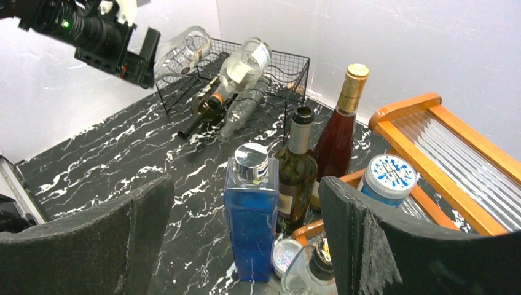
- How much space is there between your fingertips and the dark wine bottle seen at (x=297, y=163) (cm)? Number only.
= 25
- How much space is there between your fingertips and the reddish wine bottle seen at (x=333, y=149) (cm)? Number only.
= 32
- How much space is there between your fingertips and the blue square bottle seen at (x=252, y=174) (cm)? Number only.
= 12
